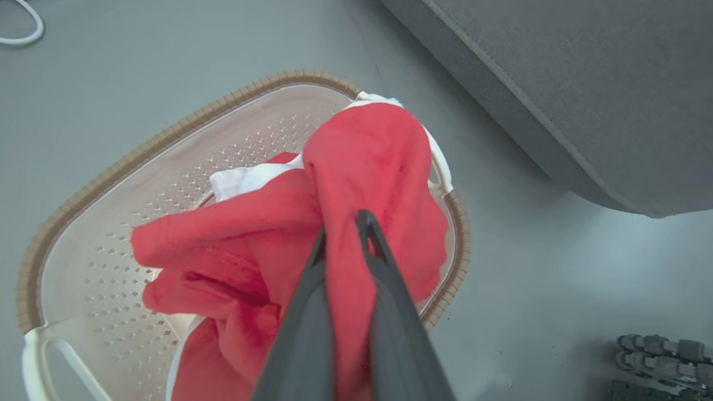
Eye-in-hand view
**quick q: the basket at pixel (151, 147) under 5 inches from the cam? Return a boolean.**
False

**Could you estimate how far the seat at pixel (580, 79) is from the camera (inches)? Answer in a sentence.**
The scene depth at the seat at pixel (580, 79) is 10.5 inches.

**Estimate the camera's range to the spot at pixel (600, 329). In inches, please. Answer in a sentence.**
The spot at pixel (600, 329) is at a depth of 15.7 inches.

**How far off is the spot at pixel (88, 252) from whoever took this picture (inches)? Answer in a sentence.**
The range from the camera to the spot at pixel (88, 252) is 8.8 inches.

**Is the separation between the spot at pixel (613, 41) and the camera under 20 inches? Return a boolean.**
True

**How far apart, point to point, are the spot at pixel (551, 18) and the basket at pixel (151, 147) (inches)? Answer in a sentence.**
The spot at pixel (551, 18) and the basket at pixel (151, 147) sit about 13.7 inches from each other.

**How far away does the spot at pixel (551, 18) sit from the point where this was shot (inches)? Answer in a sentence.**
The camera sees the spot at pixel (551, 18) at a depth of 10.1 inches.

